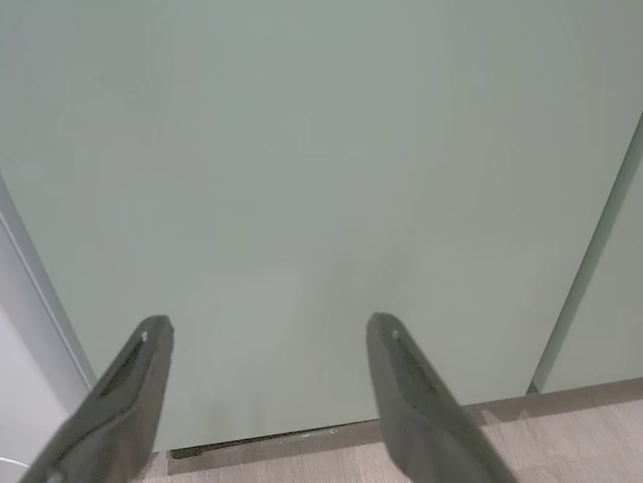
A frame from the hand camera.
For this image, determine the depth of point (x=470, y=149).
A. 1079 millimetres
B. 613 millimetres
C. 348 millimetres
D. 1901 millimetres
C
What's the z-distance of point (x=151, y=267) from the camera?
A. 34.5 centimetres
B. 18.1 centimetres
A
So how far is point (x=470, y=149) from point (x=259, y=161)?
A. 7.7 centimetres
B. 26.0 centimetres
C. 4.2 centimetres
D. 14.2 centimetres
D
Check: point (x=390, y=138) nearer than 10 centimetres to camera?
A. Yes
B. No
B
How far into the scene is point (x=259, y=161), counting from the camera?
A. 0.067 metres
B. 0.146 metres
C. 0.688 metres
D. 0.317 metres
D
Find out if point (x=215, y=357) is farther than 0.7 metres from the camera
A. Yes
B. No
B
